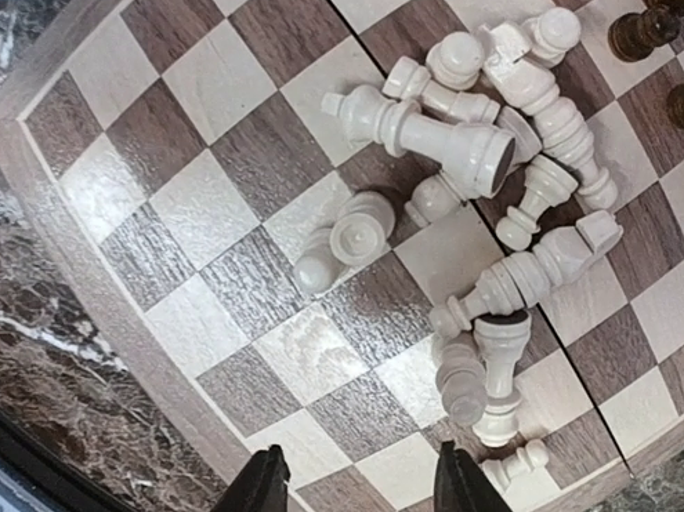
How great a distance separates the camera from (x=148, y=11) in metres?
0.138

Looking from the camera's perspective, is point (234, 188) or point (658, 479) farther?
point (658, 479)

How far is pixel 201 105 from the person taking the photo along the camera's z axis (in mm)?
144

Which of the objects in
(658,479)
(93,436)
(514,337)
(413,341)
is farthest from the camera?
(93,436)

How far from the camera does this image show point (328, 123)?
14.0cm

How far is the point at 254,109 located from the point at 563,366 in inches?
5.28

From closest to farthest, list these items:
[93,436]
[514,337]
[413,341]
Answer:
1. [514,337]
2. [413,341]
3. [93,436]

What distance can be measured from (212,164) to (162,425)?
5.28 inches

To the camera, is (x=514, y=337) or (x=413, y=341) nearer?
(x=514, y=337)

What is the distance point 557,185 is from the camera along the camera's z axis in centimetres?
12.1

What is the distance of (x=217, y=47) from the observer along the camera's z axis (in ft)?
0.454

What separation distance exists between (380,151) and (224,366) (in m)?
0.094

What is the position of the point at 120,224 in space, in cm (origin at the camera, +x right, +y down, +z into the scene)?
(-8.0, -1.1, 15.8)

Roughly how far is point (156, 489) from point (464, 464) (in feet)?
0.657

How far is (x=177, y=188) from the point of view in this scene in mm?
152

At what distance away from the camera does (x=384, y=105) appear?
0.396 ft

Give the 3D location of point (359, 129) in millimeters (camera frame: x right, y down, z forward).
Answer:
(5, -34, 124)

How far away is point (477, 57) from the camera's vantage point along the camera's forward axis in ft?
0.346

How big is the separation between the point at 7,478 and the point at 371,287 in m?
0.289

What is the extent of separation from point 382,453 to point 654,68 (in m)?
0.166

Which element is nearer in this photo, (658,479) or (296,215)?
(296,215)

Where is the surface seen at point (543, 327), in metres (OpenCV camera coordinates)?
(0.067, 0.024, 0.147)

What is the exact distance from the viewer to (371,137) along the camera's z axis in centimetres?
12.5
